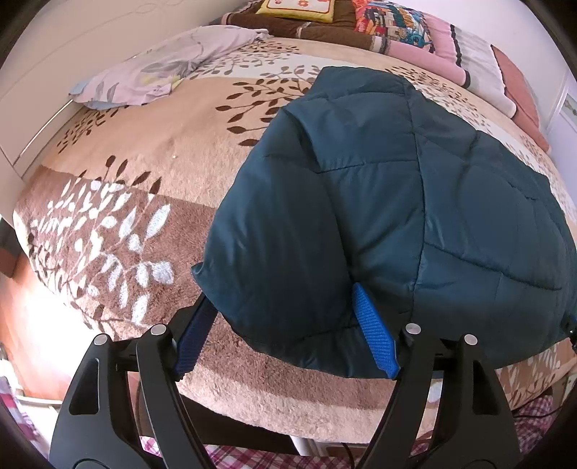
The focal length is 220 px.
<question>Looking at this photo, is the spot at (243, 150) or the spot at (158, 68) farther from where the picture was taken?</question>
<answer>spot at (158, 68)</answer>
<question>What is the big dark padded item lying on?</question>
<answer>A bed</answer>
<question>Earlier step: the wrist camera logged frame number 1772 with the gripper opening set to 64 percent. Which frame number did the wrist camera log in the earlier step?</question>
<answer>The wrist camera logged frame number 1772.</answer>
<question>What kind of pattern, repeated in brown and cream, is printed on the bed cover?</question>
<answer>Leaves</answer>
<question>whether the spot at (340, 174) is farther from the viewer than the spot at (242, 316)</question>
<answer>yes</answer>
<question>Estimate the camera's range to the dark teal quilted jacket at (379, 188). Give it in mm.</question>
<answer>117</answer>
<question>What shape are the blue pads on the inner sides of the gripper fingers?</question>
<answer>Long and narrow</answer>
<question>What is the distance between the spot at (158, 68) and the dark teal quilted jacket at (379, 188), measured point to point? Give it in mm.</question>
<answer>551</answer>
